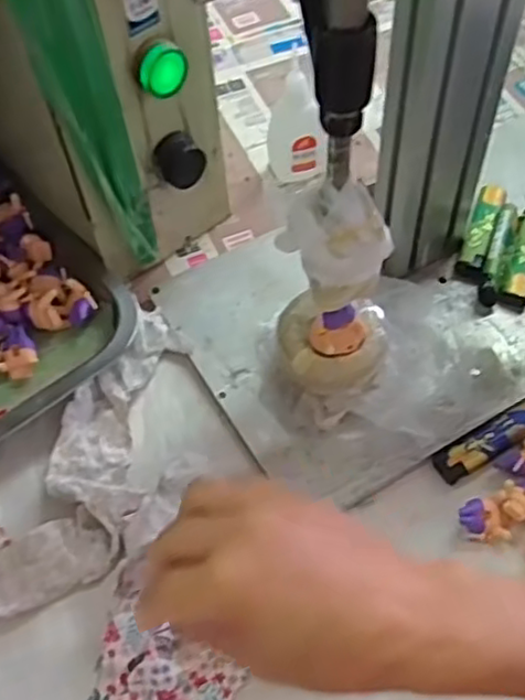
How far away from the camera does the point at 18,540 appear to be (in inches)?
15.42

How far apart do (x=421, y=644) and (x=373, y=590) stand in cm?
2.7

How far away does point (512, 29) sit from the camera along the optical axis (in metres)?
0.37

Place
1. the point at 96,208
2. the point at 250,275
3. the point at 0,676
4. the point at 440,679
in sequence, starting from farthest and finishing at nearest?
the point at 250,275
the point at 96,208
the point at 0,676
the point at 440,679

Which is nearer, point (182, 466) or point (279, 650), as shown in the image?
point (279, 650)

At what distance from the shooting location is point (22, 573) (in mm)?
385

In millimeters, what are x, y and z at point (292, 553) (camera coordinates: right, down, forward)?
(12, 78, 271)

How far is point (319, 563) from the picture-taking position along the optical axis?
270 millimetres

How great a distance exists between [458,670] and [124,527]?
206mm

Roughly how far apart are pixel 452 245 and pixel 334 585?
0.992 ft

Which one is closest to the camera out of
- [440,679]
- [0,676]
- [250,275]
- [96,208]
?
[440,679]

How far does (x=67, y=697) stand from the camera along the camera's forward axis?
36.1cm

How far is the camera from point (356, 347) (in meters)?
0.41

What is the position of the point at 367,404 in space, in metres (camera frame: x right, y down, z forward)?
(0.064, 0.033, 0.428)

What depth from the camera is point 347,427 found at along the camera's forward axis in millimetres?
427

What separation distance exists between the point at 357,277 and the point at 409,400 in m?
0.12

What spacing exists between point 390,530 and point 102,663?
0.17 metres

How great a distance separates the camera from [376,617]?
0.866 ft

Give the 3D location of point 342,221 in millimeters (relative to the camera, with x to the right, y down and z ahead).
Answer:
(35, -56, 315)

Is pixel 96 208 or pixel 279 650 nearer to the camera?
pixel 279 650

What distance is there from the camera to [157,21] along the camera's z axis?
39.8 centimetres

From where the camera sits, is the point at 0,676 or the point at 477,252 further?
the point at 477,252

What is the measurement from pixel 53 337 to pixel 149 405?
7.5 centimetres
